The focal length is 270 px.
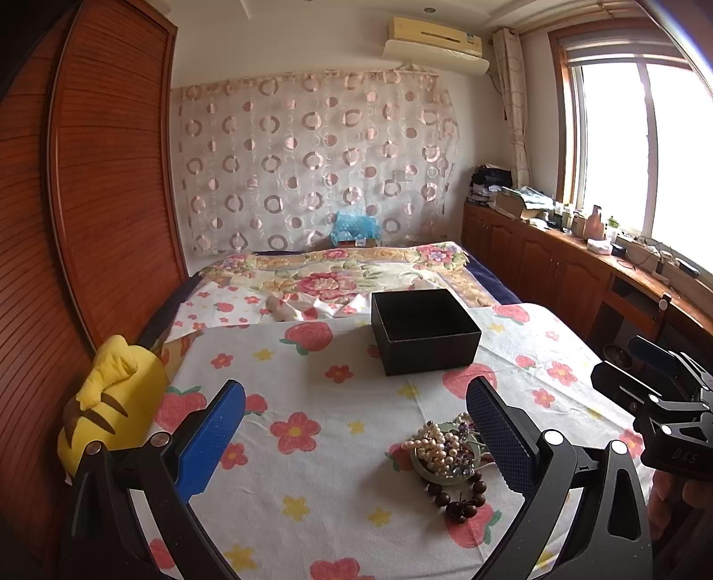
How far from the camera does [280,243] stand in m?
2.123

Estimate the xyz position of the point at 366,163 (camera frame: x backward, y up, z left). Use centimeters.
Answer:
(-194.1, 108.7, -8.6)

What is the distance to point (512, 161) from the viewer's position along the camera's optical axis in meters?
1.764

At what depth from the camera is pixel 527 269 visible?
5.009 feet

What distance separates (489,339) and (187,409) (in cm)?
45.2

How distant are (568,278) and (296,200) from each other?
1941 millimetres

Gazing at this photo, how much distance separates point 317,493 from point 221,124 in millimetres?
2279

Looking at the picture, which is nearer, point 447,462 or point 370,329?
point 447,462

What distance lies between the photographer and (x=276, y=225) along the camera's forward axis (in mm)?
2042

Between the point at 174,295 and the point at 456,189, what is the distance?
2195 millimetres

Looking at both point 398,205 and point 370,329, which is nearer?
point 370,329

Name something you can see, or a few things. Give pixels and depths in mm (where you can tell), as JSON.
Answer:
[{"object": "floral blanket", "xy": [339, 277], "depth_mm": 1287}, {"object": "wooden wardrobe", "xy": [89, 178]}, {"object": "yellow plush toy", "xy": [111, 396]}]

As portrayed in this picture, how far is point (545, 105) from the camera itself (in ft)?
4.237

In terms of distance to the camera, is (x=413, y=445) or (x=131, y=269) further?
(x=131, y=269)

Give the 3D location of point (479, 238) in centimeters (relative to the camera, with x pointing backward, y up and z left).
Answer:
(-204.7, 53.1, -101.2)

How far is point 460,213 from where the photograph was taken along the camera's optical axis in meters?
2.212

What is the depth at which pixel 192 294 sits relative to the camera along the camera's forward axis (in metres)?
0.987

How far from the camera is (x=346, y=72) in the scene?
5.041 ft
